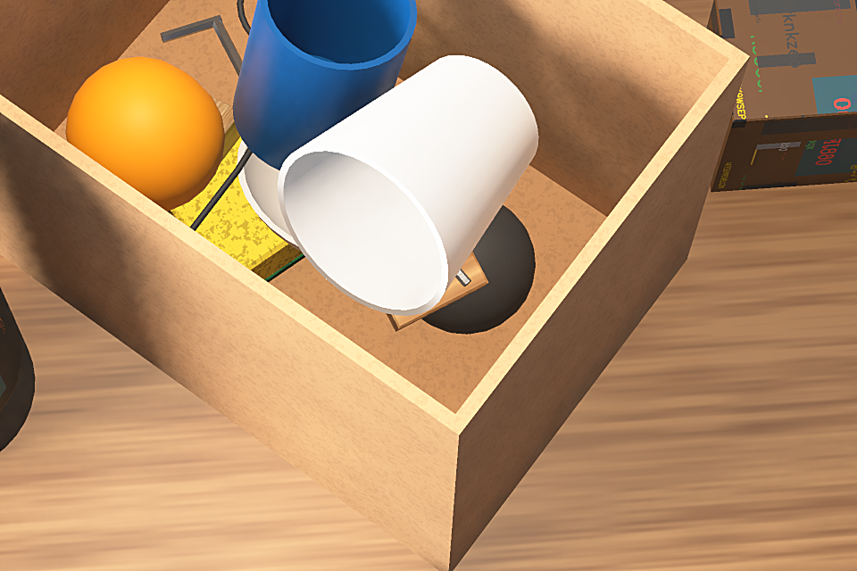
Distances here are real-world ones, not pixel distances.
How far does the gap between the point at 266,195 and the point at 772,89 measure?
0.24 metres

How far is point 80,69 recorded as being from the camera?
1.13 metres

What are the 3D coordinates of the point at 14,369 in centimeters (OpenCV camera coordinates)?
(-19.0, 3.9, 105.2)

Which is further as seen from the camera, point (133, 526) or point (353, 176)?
point (133, 526)

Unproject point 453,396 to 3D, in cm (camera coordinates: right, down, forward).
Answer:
(1.2, 5.3, 110.1)

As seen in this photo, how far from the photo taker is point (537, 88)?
3.500 feet

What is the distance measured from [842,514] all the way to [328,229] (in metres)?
0.30

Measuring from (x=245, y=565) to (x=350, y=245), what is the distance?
0.628ft

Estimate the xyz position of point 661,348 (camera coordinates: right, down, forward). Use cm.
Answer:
(11.4, 3.1, 111.5)

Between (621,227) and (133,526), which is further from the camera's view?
(133,526)

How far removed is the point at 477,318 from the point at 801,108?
180 mm

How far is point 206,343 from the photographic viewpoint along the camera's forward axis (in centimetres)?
100.6

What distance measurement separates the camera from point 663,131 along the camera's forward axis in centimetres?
101.8

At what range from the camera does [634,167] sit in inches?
42.07

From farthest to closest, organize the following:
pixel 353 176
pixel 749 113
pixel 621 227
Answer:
1. pixel 749 113
2. pixel 353 176
3. pixel 621 227

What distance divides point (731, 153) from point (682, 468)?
0.15 meters

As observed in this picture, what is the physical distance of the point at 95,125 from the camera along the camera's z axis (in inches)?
40.31

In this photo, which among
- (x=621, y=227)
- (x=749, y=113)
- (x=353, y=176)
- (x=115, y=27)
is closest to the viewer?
(x=621, y=227)

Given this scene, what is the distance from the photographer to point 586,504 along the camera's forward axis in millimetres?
1086

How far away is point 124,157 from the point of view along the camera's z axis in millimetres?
1021

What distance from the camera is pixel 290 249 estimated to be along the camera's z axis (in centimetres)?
110.4

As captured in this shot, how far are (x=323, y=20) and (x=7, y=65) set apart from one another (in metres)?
0.15
